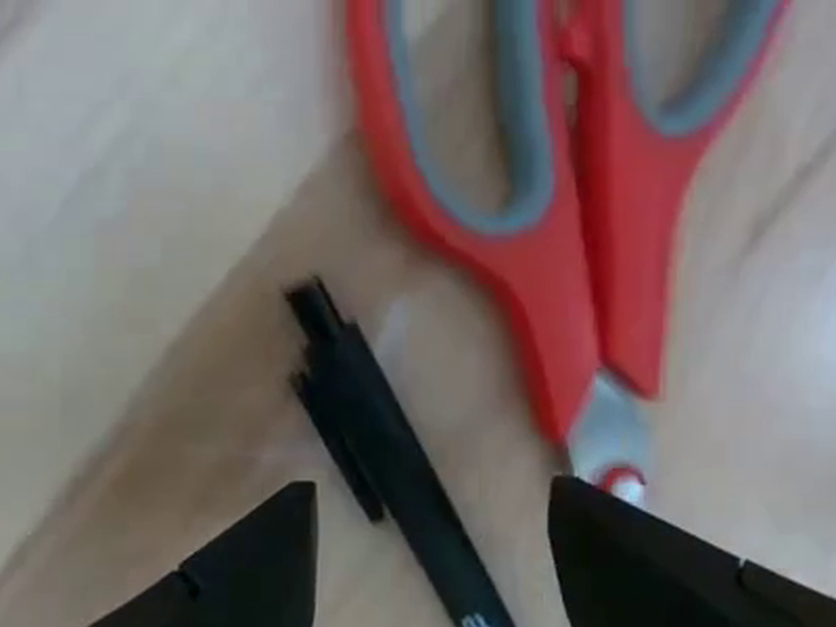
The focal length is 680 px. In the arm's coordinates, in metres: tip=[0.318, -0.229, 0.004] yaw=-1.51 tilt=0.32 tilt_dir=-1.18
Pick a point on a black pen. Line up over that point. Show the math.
Black pen: pixel (345, 393)
Going straight down, the gripper lands at: (419, 490)
Gap right in the picture ≈ -0.011 m
Gap up in the picture ≈ 0.017 m
Picture right, in the arm's axes = (cos(yaw), sin(yaw)) = (cos(-1.51), sin(-1.51)) = (0.061, -0.998)
Picture up, in the arm's axes = (-sin(yaw), cos(yaw)) = (0.998, 0.061)
Move = gap right · picture right + gap up · picture up = -0.011 · (0.061, -0.998) + 0.017 · (0.998, 0.061) = (0.016, 0.012) m
Goal = tip + move = (0.318, -0.229) + (0.016, 0.012) = (0.334, -0.217) m
Length of the move = √(0.016² + 0.012²) = 0.02000 m
Lined up to begin with (within 0.02 m)? 0.02000 ≥ 0.02, so no
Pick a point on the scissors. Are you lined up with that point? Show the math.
Scissors: pixel (567, 253)
Going straight down, the gripper lands at: (419, 490)
Gap right in the picture ≈ 0.023 m
Gap up in the picture ≈ 0.039 m
Picture right, in the arm's axes = (cos(yaw), sin(yaw)) = (cos(-1.51), sin(-1.51)) = (0.061, -0.998)
Picture up, in the arm's axes = (-sin(yaw), cos(yaw)) = (0.998, 0.061)
Move = gap right · picture right + gap up · picture up = 0.023 · (0.061, -0.998) + 0.039 · (0.998, 0.061) = (0.040, -0.021) m
Goal = tip + move = (0.318, -0.229) + (0.040, -0.021) = (0.358, -0.250) m
Length of the move = √(0.040² + (-0.021)²) = 0.045 m
Lined up (within 0.02 m)? 0.045 ≥ 0.02, so no
